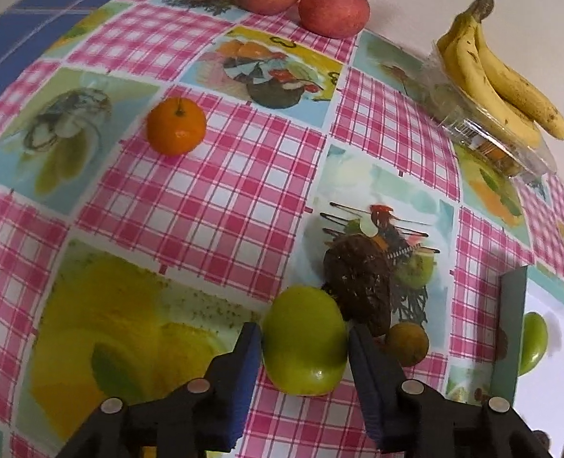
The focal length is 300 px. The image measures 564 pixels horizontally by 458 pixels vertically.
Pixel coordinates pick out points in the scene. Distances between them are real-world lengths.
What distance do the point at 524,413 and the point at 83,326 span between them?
0.33m

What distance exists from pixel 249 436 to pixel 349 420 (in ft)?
0.18

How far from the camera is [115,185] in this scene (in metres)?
0.15

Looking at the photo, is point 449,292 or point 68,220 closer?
point 68,220

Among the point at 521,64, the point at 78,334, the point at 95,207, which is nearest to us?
the point at 78,334

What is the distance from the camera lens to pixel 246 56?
8.59 inches

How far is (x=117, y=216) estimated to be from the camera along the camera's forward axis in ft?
0.47

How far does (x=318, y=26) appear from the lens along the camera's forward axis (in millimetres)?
262

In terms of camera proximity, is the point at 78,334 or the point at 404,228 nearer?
the point at 78,334

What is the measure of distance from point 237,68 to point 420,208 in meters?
0.18

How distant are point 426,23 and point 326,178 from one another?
0.31m

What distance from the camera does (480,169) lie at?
251mm

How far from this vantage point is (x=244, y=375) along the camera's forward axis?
0.08 metres

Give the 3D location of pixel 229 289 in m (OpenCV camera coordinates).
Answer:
(-0.027, 0.030, 0.145)

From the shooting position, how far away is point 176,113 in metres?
0.15

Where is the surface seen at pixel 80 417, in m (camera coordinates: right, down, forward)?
(-0.101, 0.088, 0.097)

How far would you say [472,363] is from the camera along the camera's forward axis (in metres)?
0.16

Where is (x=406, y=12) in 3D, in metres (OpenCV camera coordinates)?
(0.155, -0.292, 0.287)

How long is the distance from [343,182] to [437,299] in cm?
10.3

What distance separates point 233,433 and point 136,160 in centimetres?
15.4

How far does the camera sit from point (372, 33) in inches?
12.59

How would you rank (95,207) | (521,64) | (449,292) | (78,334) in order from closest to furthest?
(78,334) < (95,207) < (449,292) < (521,64)
